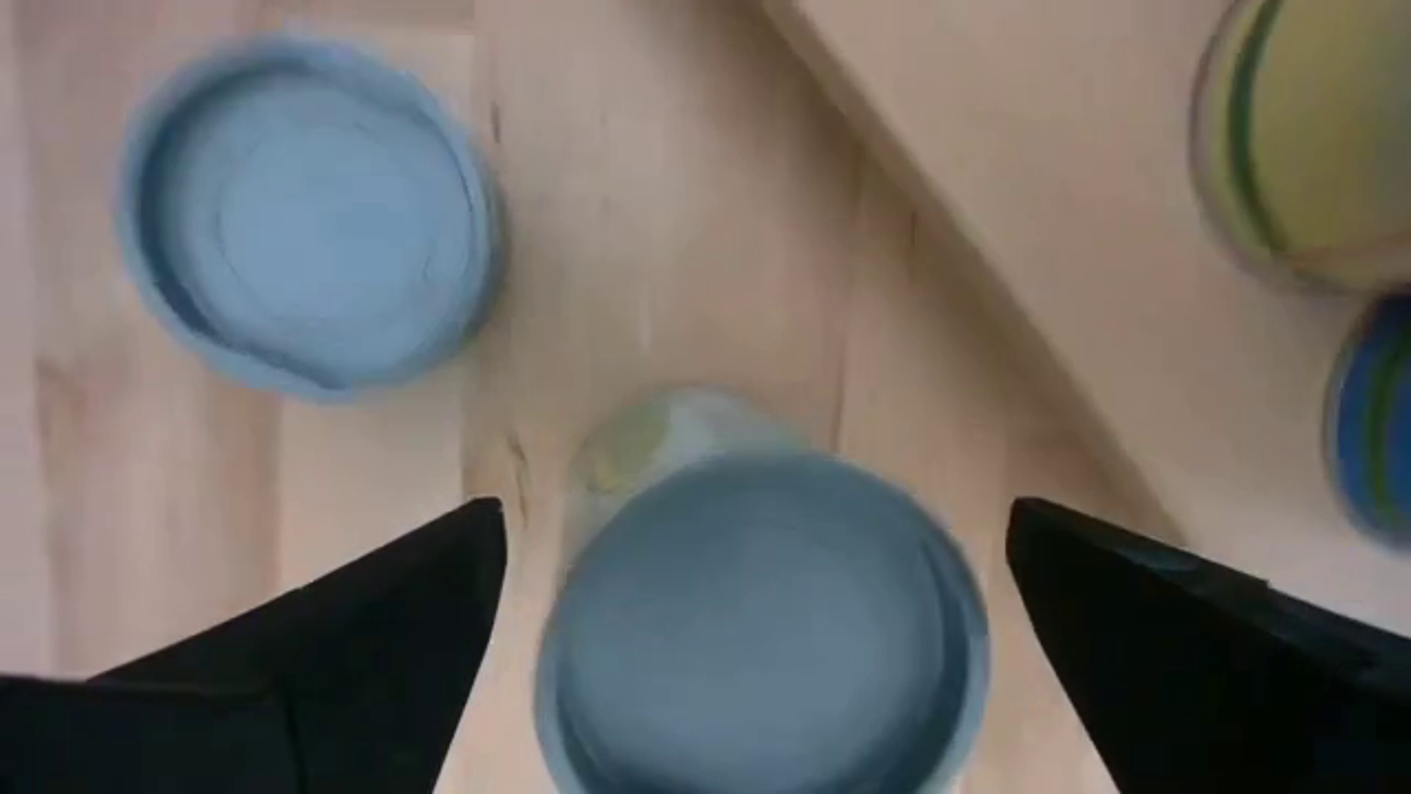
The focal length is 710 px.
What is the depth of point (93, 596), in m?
0.16
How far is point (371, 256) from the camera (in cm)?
13.4
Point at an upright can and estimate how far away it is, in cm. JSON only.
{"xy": [757, 625], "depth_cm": 10.1}
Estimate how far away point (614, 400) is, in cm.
17.1
